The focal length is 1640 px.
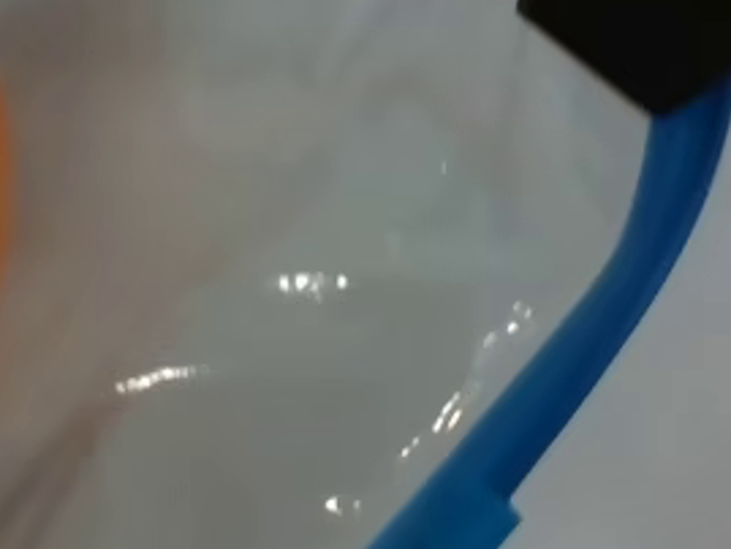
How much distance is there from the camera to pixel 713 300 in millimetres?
278

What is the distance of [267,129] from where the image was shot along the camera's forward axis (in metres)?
0.293

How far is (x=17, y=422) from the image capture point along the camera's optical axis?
27.3 centimetres

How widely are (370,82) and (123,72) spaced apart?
4.5 centimetres

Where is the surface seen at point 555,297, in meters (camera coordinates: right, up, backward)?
(0.032, -0.004, -0.280)

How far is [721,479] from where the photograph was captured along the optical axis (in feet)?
0.875

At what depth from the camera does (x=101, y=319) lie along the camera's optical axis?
0.919ft

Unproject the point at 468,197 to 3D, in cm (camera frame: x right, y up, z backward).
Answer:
(1.8, 1.3, -28.7)

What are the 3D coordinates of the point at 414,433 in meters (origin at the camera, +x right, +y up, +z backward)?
(0.008, -0.026, -0.272)

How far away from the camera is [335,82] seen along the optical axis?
0.296 meters

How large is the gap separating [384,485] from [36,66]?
0.100 metres

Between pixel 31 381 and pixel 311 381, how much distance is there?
4.7 centimetres

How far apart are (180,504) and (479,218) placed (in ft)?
0.232

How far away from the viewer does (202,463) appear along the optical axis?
0.890 feet

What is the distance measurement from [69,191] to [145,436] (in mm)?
47

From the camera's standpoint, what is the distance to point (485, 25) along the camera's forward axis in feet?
0.981

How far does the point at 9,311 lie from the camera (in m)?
0.280
